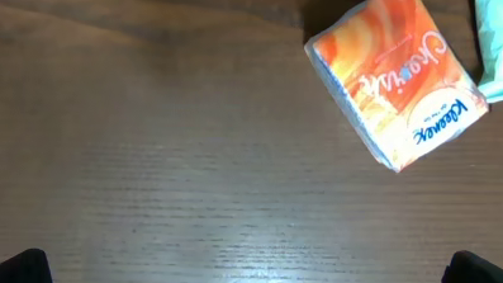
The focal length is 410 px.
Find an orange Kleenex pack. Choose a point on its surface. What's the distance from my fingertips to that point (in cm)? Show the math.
Where the fingertips would meet: at (242, 273), depth ~ 9.5 cm
Orange Kleenex pack: at (411, 100), depth ~ 18.2 cm
Forward = object depth - fingertip depth = 18.2 - 9.5 = 8.7 cm
Right of the fingertips ~ 7.3 cm
Down from the fingertips ~ -4.6 cm
Total distance = sqrt(forward**2 + right**2 + down**2) = sqrt(8.7**2 + 7.3**2 + (-4.6)**2) = 12.3 cm
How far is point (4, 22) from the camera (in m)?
0.203
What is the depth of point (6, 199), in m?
0.216
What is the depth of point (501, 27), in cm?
18.8
